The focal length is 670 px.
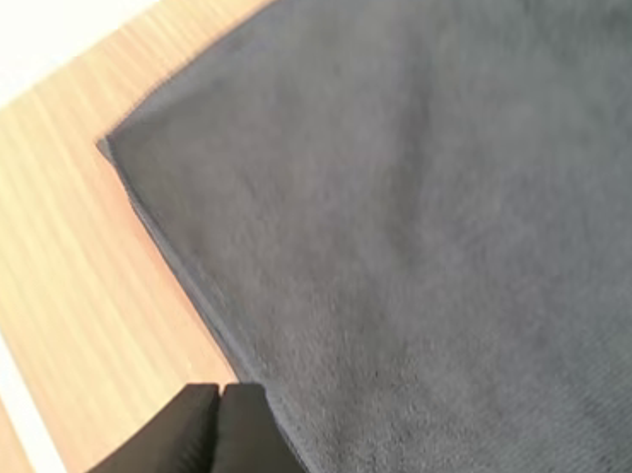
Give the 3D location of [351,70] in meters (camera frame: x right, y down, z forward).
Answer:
(0.015, -0.071, 0.287)

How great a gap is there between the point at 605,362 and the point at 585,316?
1.8cm

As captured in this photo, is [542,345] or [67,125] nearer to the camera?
[542,345]

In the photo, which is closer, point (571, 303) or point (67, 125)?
point (571, 303)

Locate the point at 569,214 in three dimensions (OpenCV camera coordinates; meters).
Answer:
(0.098, -0.009, 0.261)

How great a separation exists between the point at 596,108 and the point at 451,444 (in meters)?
0.144

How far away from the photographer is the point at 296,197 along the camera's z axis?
0.911 ft

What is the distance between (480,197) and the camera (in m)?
0.267

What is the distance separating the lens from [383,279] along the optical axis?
0.265 meters

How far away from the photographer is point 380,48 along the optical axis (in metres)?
0.288

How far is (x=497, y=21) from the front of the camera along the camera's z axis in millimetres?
282

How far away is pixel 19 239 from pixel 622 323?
0.253 m

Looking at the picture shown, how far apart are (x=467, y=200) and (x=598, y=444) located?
102 millimetres

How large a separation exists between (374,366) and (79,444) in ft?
0.412

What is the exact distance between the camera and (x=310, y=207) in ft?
0.905

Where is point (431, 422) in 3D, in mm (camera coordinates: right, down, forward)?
(43, 70, 251)

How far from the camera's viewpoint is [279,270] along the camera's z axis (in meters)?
0.272

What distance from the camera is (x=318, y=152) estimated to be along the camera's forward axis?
0.281m

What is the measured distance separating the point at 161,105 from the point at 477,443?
7.64 inches

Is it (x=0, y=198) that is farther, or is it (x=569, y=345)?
(x=0, y=198)

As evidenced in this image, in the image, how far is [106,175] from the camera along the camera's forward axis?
29.4cm
